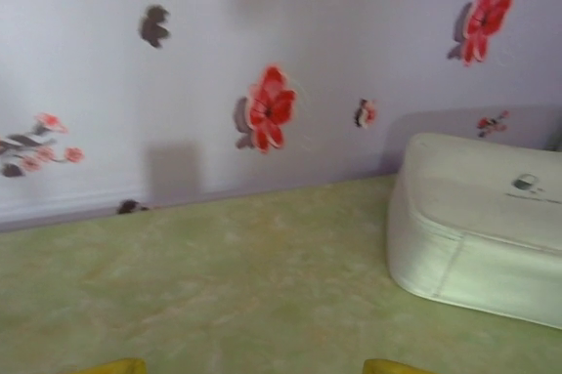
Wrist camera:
The side-to-side move that centers the gripper on the white box at (476, 209) is 22.2 centimetres to the right.
Projected onto the approach axis, the distance from the fingertips to the white box at (476, 209) comes to 28.3 centimetres.
